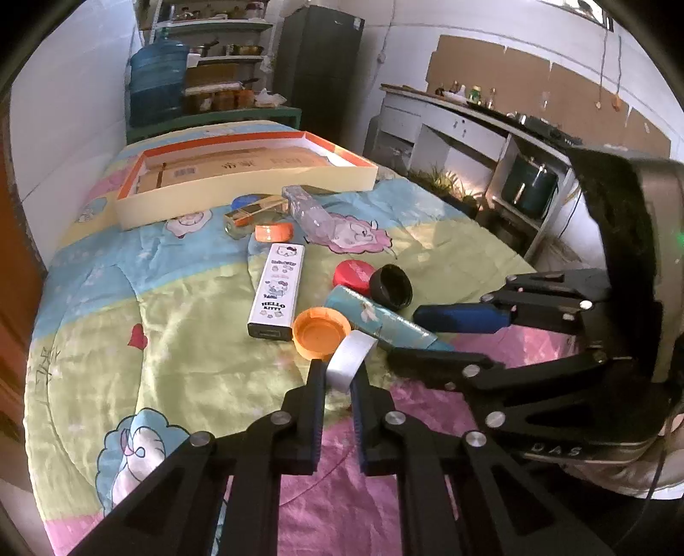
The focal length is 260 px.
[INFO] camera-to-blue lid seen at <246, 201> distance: 22.3 cm.
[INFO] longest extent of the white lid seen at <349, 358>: 2.9 cm.
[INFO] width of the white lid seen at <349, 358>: 1.2 cm.
